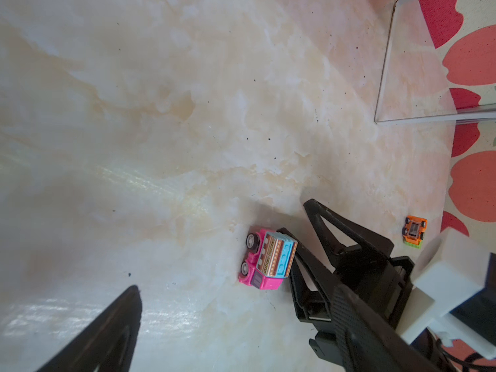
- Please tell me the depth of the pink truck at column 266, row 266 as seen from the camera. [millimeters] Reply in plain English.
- The camera is separated from the pink truck at column 266, row 266 by 181 millimeters.
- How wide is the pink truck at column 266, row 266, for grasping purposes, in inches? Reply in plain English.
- In reality, the pink truck at column 266, row 266 is 1.6 inches wide.
